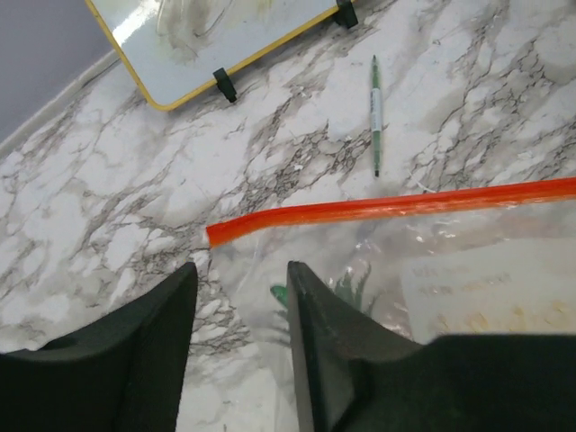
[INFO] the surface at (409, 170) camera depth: 35.3 cm
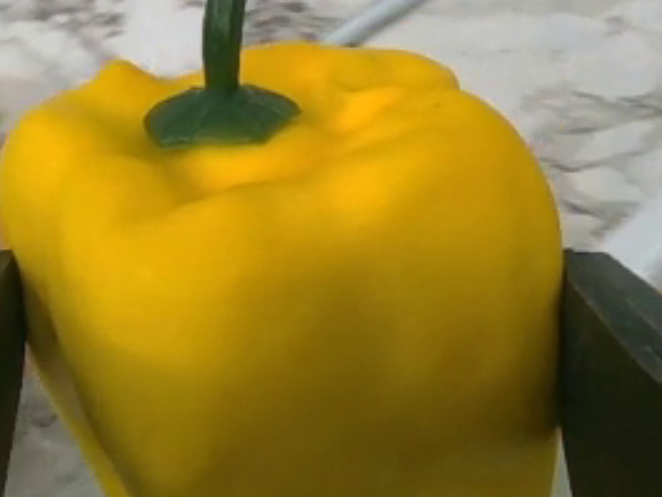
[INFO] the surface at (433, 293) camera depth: 12.3 cm
